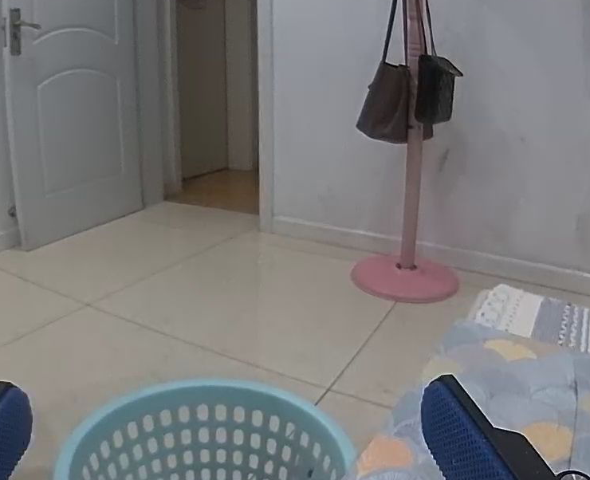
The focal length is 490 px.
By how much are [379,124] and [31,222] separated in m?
1.432

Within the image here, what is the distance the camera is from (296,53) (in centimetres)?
184.3

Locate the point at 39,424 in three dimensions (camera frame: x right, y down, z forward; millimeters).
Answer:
(-513, 381, 857)

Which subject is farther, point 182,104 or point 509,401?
point 182,104

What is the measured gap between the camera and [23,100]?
5.572ft

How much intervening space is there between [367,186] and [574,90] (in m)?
0.869

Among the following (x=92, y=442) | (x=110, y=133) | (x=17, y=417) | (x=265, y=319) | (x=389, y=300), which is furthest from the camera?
(x=110, y=133)

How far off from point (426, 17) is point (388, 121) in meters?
0.372

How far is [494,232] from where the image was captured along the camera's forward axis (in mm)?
1679

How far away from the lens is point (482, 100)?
157.9 centimetres

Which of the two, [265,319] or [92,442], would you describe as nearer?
[92,442]

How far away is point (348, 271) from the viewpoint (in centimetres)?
172.0

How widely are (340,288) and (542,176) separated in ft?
2.653

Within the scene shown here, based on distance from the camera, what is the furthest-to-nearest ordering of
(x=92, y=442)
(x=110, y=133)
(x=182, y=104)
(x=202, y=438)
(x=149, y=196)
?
(x=182, y=104) > (x=149, y=196) > (x=110, y=133) > (x=202, y=438) > (x=92, y=442)

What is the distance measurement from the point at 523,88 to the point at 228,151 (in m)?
2.362

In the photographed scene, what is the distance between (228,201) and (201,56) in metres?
1.136

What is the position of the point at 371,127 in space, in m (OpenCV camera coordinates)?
(0.237, -0.336, 1.451)

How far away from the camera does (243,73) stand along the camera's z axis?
10.893ft

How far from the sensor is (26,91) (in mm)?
1706

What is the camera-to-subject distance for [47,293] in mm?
1461

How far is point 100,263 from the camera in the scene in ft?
5.674

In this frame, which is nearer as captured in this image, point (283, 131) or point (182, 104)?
point (283, 131)

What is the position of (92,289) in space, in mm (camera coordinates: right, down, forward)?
(-659, 163, 1505)
